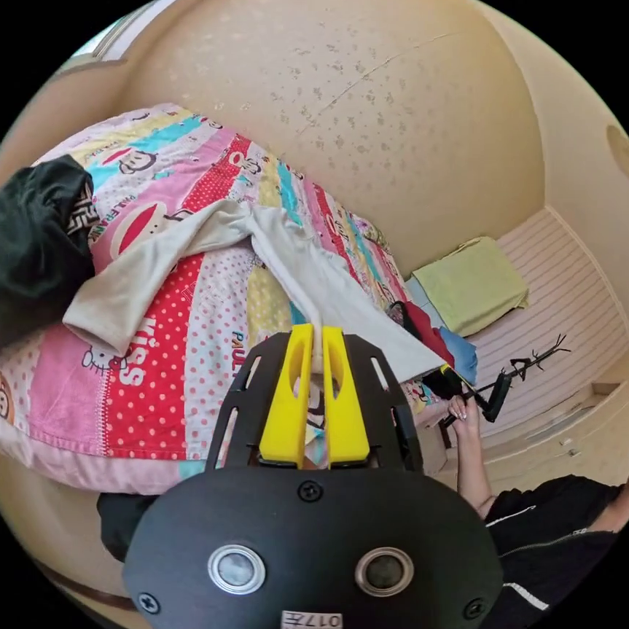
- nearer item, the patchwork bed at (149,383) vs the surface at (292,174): The patchwork bed at (149,383).
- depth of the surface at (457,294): 6.8 ft.
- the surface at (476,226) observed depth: 6.3 ft.
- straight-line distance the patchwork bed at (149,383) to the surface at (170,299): 0.5 ft.
